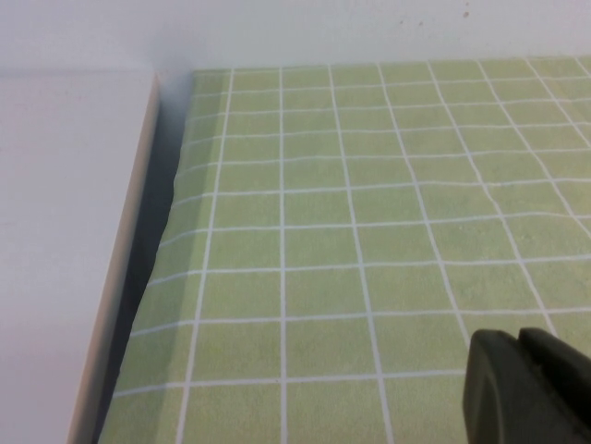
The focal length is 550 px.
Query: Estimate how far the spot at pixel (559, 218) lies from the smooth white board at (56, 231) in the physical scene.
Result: About 348 mm.
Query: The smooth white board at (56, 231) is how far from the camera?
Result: Roughly 395 mm.
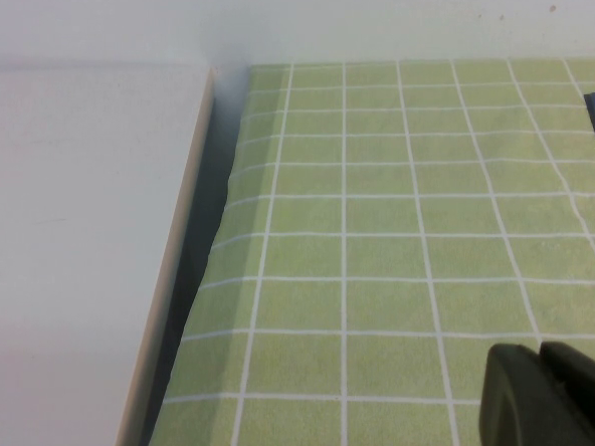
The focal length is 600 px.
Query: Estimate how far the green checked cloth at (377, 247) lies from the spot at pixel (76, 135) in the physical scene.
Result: About 294 mm.
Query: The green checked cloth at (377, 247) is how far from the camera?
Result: Roughly 374 mm.
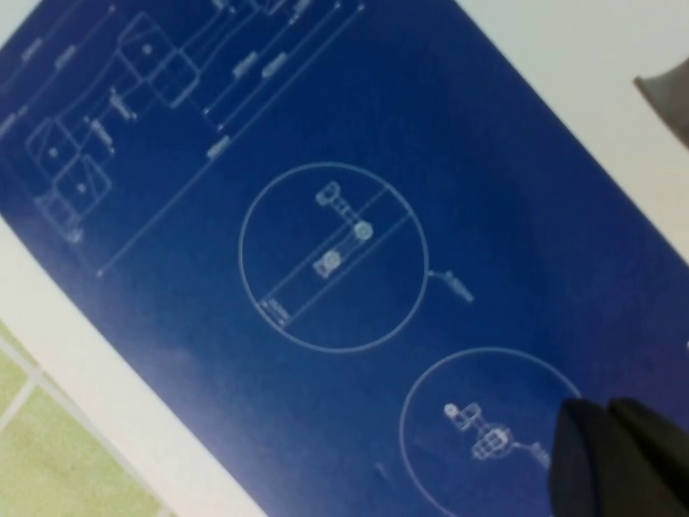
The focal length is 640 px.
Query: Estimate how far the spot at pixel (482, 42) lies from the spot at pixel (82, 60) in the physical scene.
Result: About 85 mm.
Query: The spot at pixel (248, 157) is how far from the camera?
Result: Roughly 138 mm.
